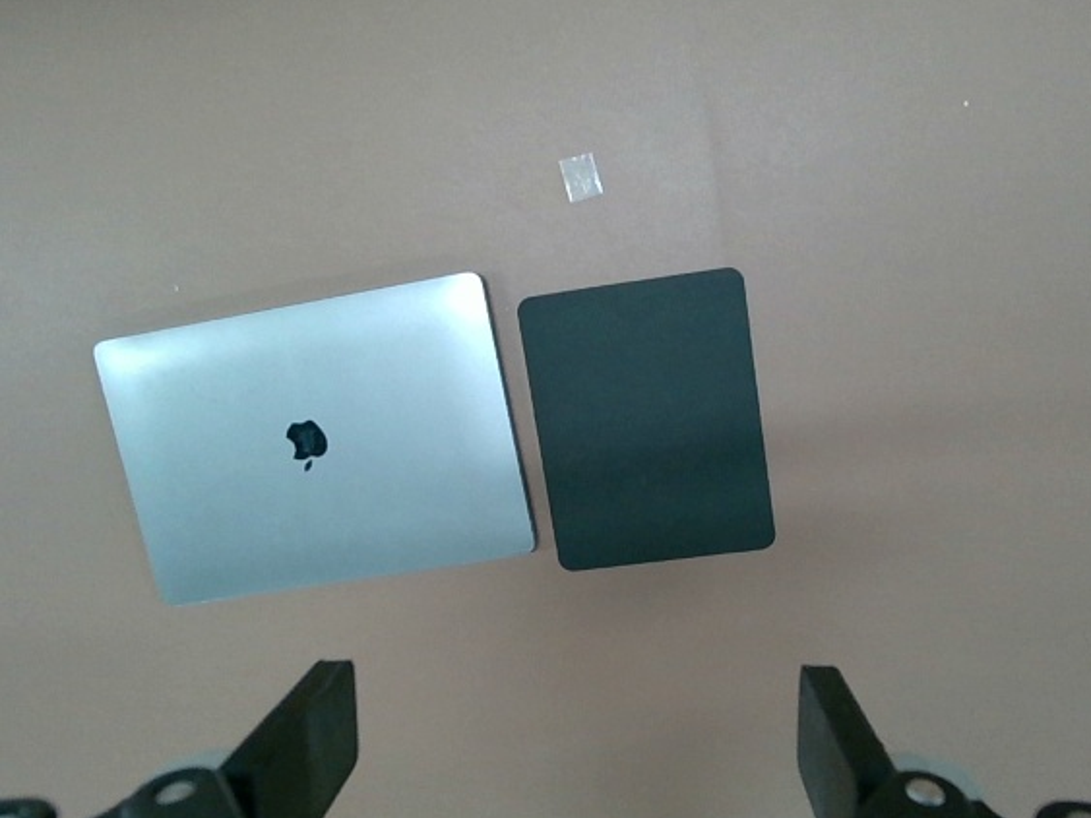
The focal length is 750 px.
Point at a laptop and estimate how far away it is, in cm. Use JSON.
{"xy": [312, 442], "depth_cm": 56.0}
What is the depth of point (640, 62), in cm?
50.9
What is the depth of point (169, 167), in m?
0.543
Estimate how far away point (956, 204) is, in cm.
50.9
